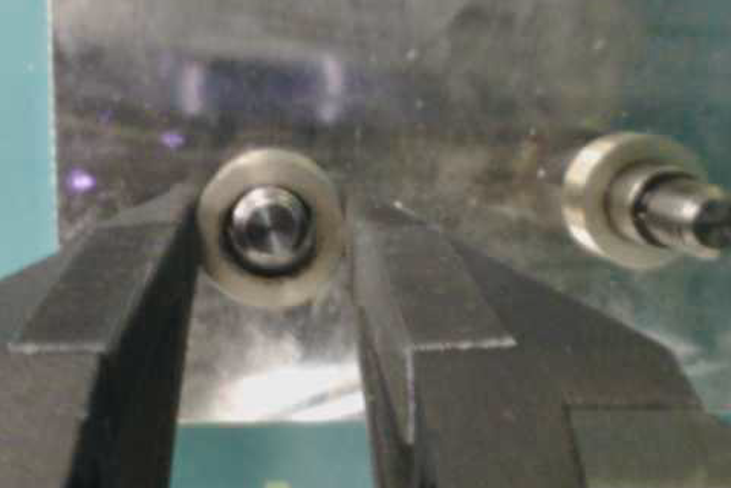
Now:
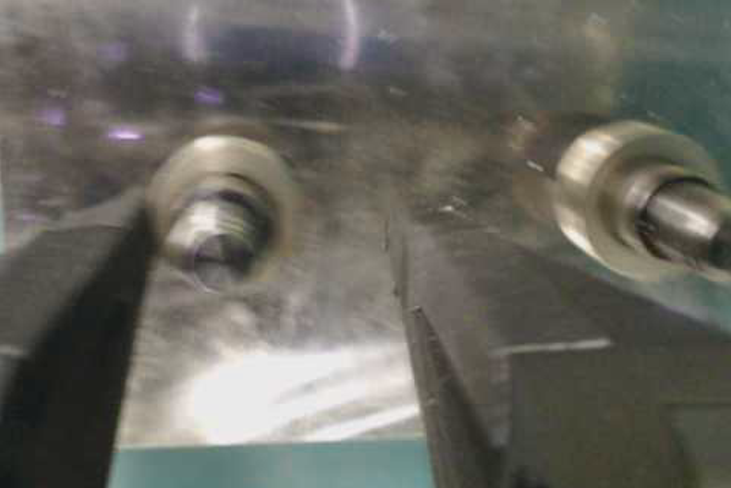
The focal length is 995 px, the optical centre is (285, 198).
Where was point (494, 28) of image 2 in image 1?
[509, 51]
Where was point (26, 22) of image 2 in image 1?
[94, 34]
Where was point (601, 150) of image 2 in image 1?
[603, 156]
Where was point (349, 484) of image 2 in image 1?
[367, 472]
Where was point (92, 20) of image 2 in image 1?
[152, 35]
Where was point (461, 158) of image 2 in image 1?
[478, 166]
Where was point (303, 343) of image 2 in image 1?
[332, 331]
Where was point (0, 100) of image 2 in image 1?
[66, 103]
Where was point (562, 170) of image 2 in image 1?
[569, 176]
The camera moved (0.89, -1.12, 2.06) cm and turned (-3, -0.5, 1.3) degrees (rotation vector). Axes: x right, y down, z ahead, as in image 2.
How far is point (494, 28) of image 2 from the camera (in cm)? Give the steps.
Same point in image 1: (509, 51)
Lens distortion: small
Corrected for the turn = (509, 51) rotated by (3, 0.5, -1.3) degrees = (516, -8)
Shift in y = -8 - 28 = -36 px
Pixels from centre = -8 - 198 = -206 px
Depth = (focal length * move down - pixels from centre * move ahead) / shift = (995 * (-1.12) - (-206) * 2.06) / (-36) = (-1114.4 - (-424.36)) / (-36) = -690.04 / (-36) = 19.2 cm
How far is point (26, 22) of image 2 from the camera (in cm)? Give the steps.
Same point in image 1: (94, 34)
Lens distortion: small
Corrected for the turn = (94, 34) rotated by (3, 0.5, -1.3) degrees = (97, -15)
Shift in x = 97 - 26 = 71 px
Pixels from centre = 97 - 285 = -188 px
Depth = (focal length * move right - pixels from centre * move ahead) / shift = (995 * 0.89 - (-188) * 2.06) / 71 = (885.55 - (-387.28)) / 71 = 1272.83 / 71 = 17.9 cm
